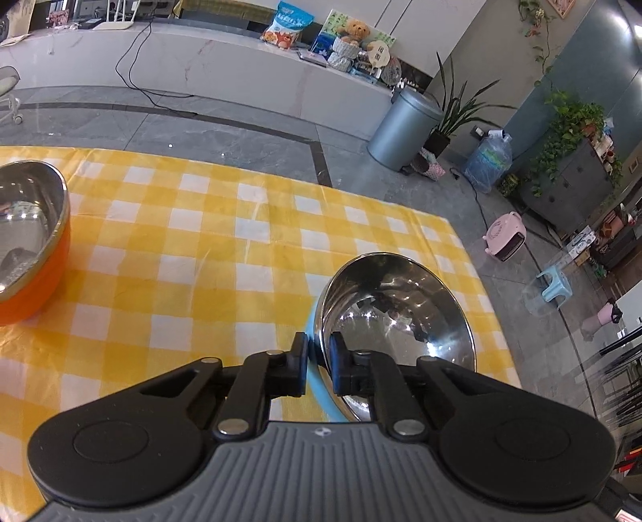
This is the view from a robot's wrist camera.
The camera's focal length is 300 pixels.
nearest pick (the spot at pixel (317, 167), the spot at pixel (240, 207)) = the spot at pixel (240, 207)
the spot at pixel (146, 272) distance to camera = 21 centimeters
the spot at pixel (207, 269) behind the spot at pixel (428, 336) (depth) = 3 centimeters
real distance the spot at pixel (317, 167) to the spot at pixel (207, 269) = 102 centimeters
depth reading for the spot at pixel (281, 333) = 23 centimeters
